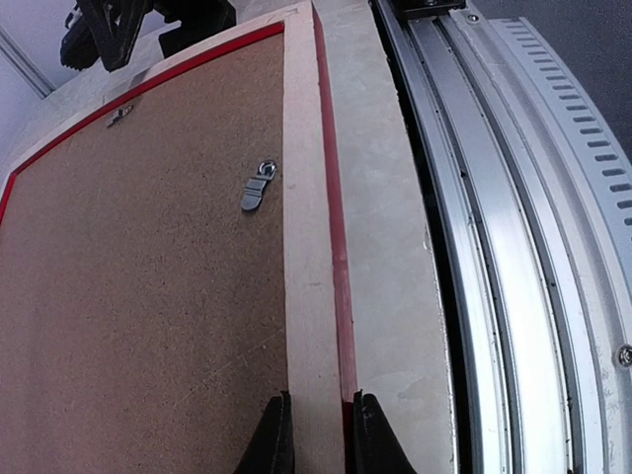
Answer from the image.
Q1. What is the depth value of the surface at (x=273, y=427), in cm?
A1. 7.1 cm

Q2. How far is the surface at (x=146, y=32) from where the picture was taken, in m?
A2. 0.510 m

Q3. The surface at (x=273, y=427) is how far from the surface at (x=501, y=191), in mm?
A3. 161 mm

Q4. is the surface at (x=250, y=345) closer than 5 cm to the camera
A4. no

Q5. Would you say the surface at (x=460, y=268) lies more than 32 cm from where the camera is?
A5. no

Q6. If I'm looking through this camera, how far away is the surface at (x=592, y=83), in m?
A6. 0.179 m

